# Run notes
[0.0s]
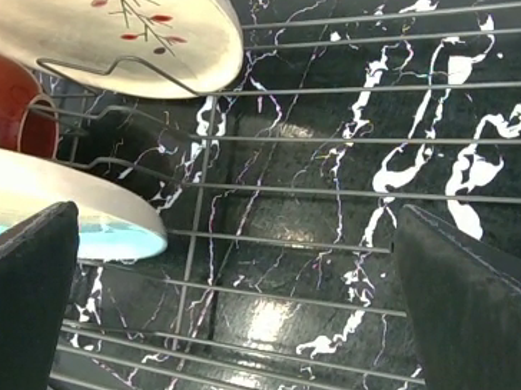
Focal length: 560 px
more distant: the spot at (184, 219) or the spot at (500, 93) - the spot at (184, 219)
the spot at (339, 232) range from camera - 331 millimeters
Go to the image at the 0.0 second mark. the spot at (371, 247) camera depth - 321 millimeters
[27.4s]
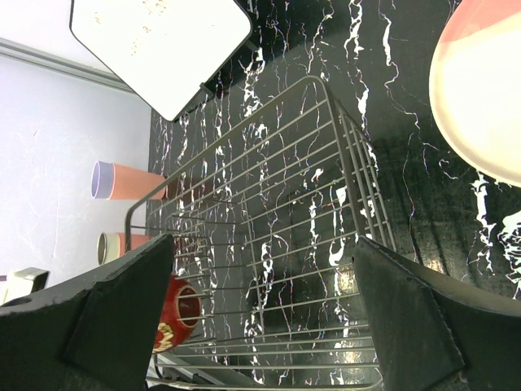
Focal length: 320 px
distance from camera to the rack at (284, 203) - 455 millimeters
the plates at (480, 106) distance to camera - 257 millimeters
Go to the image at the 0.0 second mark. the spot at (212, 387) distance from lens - 343 millimeters
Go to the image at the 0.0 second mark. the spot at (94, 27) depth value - 316 millimeters
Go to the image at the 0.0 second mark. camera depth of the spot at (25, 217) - 252 millimeters
